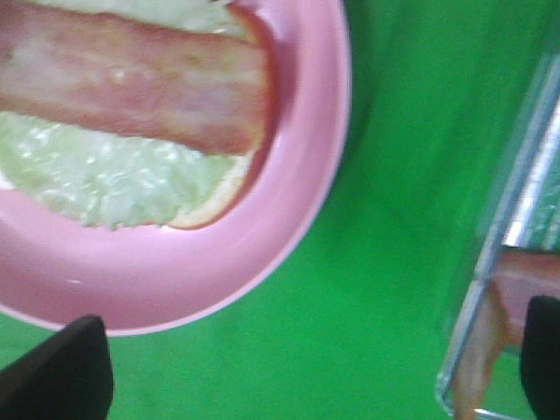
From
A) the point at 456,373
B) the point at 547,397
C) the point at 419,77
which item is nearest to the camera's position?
the point at 547,397

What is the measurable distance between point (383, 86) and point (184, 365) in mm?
174

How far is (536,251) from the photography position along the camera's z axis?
23.5cm

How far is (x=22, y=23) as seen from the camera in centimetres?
21.1

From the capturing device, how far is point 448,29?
220 mm

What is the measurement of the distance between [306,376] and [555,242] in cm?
13.6

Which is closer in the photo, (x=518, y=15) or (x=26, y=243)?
(x=518, y=15)

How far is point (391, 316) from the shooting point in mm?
260

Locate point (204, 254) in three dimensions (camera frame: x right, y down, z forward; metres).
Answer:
(-0.035, 0.021, 0.253)

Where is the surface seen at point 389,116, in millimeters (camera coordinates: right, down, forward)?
(48, -41, 233)

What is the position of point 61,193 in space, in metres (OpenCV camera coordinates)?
(-0.090, -0.007, 0.229)

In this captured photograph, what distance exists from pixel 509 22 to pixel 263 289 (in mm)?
162

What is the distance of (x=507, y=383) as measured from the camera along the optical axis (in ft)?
0.843

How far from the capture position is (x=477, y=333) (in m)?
0.186

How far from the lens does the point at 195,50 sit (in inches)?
8.09

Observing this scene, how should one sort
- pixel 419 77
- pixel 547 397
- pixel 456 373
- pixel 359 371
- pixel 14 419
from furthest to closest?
pixel 359 371, pixel 419 77, pixel 456 373, pixel 547 397, pixel 14 419

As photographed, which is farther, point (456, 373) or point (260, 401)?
point (260, 401)

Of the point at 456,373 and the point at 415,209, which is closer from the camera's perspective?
the point at 456,373

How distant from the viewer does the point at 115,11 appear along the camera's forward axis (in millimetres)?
208

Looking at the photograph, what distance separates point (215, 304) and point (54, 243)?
0.285 ft

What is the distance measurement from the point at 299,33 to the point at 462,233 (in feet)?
0.373

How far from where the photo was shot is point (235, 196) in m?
0.228

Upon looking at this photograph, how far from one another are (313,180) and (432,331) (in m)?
0.101
